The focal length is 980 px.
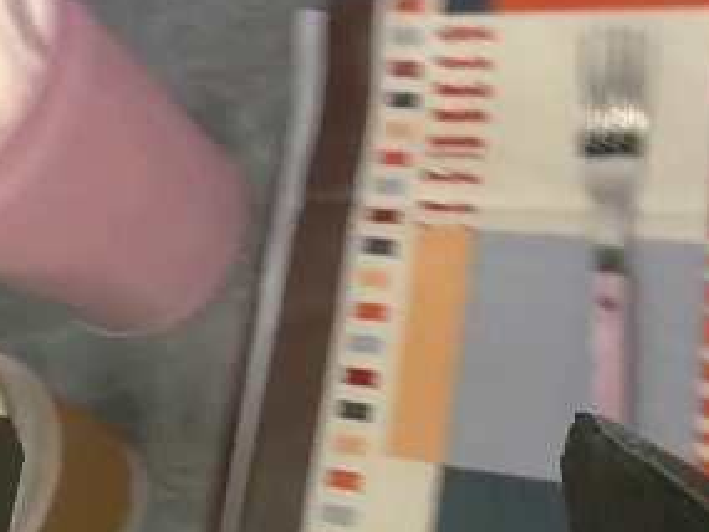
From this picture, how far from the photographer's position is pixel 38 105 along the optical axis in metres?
0.310

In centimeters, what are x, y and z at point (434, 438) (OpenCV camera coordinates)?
(3.1, 6.8, 38.3)

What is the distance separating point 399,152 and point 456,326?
84mm

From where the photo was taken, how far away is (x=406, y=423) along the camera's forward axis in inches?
15.27

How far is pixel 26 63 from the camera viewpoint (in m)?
0.342

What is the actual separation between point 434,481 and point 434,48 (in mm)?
187

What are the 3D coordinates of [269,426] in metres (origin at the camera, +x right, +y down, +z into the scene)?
(-0.036, 0.067, 0.405)

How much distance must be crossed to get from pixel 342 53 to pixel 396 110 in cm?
3.9

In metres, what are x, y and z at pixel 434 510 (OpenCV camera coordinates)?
(0.030, 0.094, 0.373)

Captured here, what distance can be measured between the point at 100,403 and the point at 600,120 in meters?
0.248

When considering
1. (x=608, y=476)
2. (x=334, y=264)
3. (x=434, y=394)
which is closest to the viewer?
(x=608, y=476)

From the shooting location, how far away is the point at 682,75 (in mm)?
398

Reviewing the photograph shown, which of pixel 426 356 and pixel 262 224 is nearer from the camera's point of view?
pixel 426 356

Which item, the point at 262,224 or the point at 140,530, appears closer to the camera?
the point at 140,530

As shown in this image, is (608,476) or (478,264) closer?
(608,476)

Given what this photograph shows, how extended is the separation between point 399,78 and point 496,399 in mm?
151

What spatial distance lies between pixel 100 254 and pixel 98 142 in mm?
51

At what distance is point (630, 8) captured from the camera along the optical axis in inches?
16.15

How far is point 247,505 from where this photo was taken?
0.397 m

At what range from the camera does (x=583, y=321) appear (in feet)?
1.248

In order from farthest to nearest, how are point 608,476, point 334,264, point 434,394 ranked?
point 334,264 → point 434,394 → point 608,476

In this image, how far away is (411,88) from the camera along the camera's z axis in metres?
0.435

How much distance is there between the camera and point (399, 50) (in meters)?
0.438
